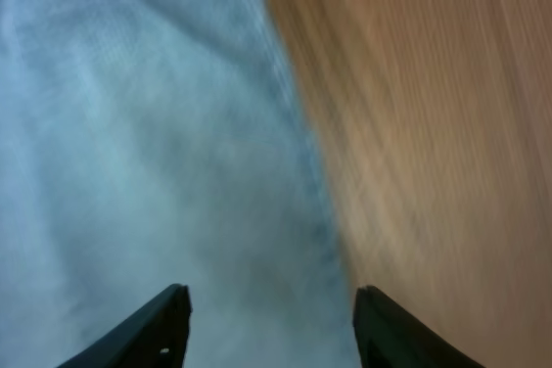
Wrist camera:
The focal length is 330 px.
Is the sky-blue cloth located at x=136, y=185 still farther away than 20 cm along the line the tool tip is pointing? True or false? False
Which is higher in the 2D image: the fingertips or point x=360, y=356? The fingertips are higher in the 2D image.
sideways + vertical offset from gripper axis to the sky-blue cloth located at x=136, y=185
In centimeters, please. To center the sky-blue cloth located at x=136, y=185 on the tool axis, the gripper moves 9.7 cm left and 2.9 cm down.
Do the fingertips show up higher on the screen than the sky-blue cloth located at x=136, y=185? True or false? False.
